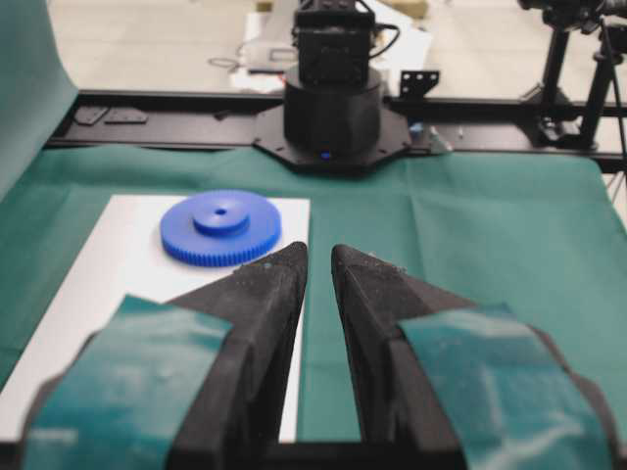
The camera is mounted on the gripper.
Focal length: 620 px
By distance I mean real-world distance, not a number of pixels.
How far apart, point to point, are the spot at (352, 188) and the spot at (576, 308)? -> From the spot at (352, 188) to the spot at (576, 308) it is 26.2 cm.
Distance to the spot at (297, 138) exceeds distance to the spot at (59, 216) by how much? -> With the spot at (59, 216) set to zero depth, the spot at (297, 138) sits at 11.2 cm.
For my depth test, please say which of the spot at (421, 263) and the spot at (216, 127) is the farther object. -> Of the spot at (421, 263) and the spot at (216, 127), the one farther from the camera is the spot at (216, 127).
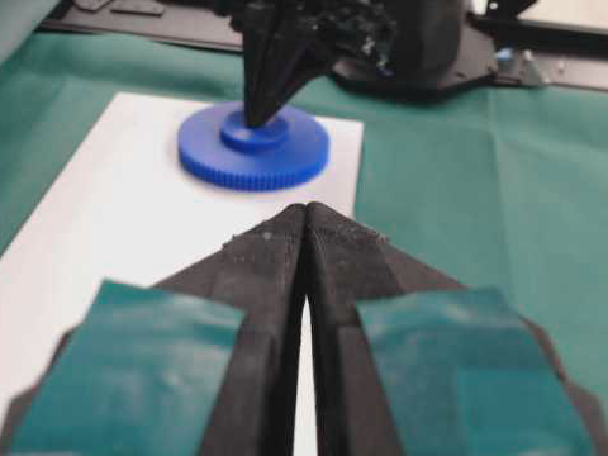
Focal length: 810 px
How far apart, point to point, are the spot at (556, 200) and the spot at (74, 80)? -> From the spot at (556, 200) to the spot at (74, 80) it is 41.2 cm.
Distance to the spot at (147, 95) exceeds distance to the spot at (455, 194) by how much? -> With the spot at (455, 194) set to zero depth, the spot at (147, 95) sits at 9.1 cm.
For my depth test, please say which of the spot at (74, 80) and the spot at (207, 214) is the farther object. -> Of the spot at (74, 80) and the spot at (207, 214), the one farther from the camera is the spot at (74, 80).
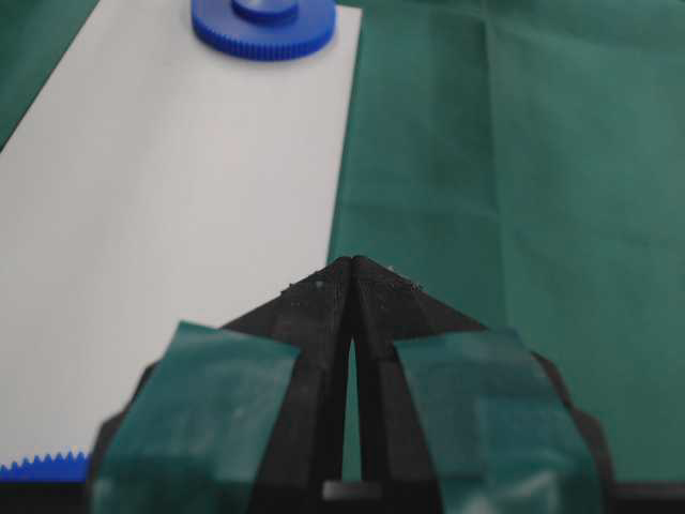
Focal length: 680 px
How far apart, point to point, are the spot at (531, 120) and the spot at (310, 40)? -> From the spot at (531, 120) to the spot at (310, 40) it is 17.3 cm.
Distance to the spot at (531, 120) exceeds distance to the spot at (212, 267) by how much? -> With the spot at (212, 267) set to zero depth, the spot at (531, 120) sits at 13.9 cm.
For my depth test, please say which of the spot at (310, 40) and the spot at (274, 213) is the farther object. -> Of the spot at (310, 40) and the spot at (274, 213), the one farther from the camera is the spot at (310, 40).
